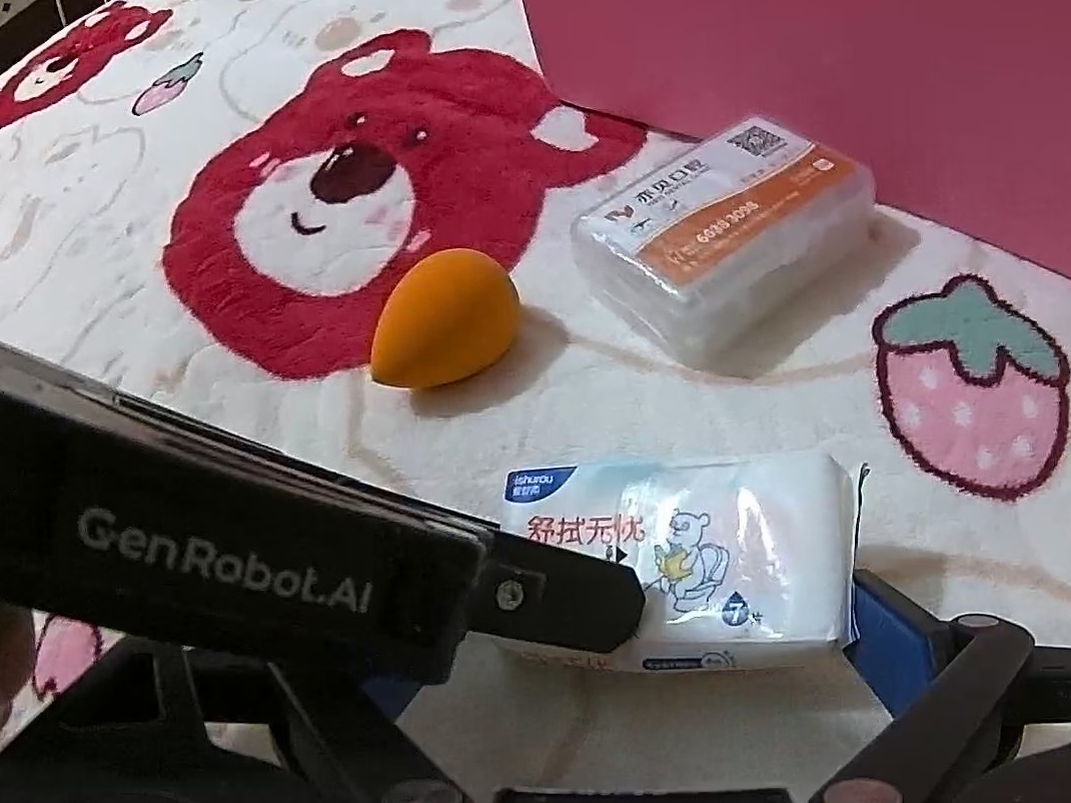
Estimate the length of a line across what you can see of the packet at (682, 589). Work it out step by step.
Actual size ≈ 3.9 cm
Edge pixels: (677, 464), (686, 671)
Size in the image = √((686 − 677)² + (671 − 464)²) = 207 px
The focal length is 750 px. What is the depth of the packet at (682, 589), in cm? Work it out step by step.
Distance = focal length × actual size ÷ size in the image = 750 × 3.9 ÷ 207 = 14.1 cm
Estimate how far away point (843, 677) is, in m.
0.159
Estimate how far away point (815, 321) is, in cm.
22.7
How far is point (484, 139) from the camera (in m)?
0.308
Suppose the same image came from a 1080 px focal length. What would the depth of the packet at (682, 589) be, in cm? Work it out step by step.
Distance = focal length × actual size ÷ size in the image = 1080 × 3.9 ÷ 207 = 20.3 cm
